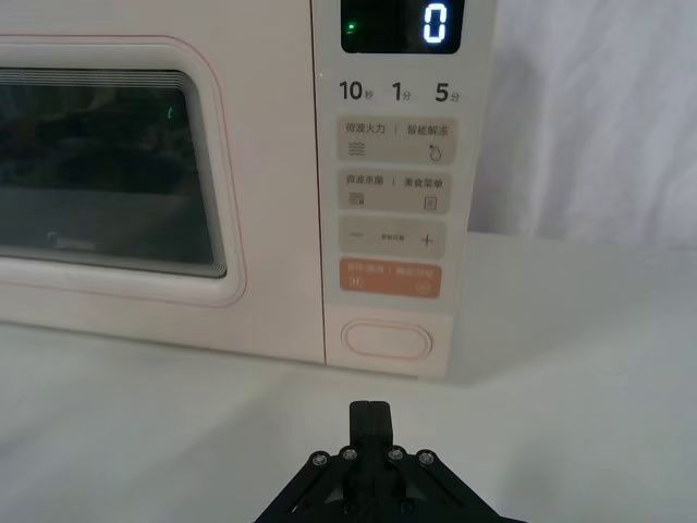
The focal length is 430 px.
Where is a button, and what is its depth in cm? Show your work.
Position in the image: (388, 340)
Endpoints: (342, 336), (432, 344)
Size in pixels = √((432 - 342)² + (344 - 336)²) = 90 px
Real size ≈ 5.8 cm
Depth = focal length × real size / size in pixels = 430 × 5.8 / 90 = 27.7 cm
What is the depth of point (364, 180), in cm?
22.4
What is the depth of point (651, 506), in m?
0.226
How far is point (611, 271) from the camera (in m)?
0.425
